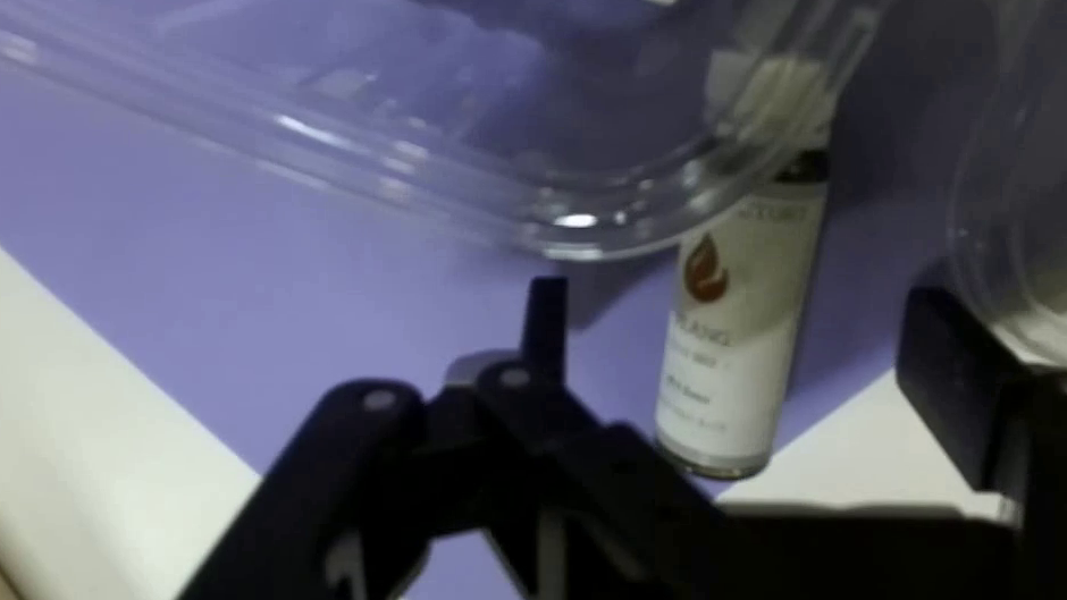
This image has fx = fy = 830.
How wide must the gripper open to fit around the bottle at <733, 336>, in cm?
2.5 cm.
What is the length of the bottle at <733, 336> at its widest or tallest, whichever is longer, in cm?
5.9 cm.
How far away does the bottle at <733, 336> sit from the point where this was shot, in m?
0.160 m.
